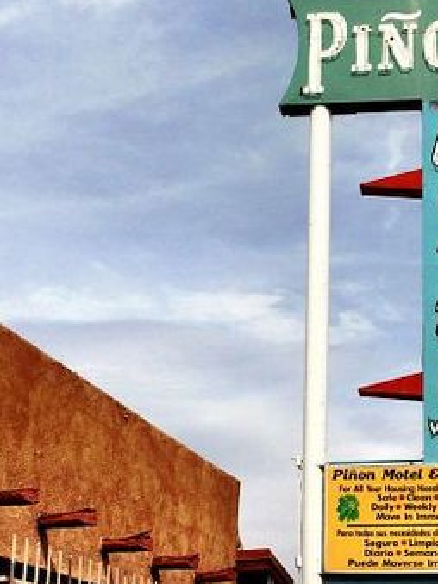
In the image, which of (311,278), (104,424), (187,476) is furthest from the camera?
(311,278)

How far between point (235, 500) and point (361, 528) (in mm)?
1685

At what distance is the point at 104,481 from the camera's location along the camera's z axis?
8885 millimetres

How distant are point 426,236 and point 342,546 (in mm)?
4102

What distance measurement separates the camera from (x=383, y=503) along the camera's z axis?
1292 centimetres

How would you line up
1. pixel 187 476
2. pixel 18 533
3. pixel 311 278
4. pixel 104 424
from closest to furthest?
pixel 18 533, pixel 104 424, pixel 187 476, pixel 311 278

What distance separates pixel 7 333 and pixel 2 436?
2.37ft

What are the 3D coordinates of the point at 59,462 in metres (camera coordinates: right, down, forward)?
(-1.19, 1.28, 8.16)

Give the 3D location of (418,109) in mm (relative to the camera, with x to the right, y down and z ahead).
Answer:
(2679, -2430, 14884)

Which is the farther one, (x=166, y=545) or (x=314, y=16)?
(x=314, y=16)

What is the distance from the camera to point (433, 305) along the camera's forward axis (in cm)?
1364

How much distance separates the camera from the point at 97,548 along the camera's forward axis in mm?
8639

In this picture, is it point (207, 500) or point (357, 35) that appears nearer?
point (207, 500)

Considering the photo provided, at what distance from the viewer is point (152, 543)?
31.8 ft

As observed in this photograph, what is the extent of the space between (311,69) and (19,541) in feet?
31.1

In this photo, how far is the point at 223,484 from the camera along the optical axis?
12.0 meters

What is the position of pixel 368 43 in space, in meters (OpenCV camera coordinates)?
(2.04, -3.35, 15.26)

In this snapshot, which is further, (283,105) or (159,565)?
(283,105)

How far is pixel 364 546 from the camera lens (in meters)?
12.8

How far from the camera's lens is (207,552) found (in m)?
11.3

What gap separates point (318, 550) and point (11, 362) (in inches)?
257

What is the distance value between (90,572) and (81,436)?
41.9 inches

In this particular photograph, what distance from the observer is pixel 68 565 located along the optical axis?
26.2 feet
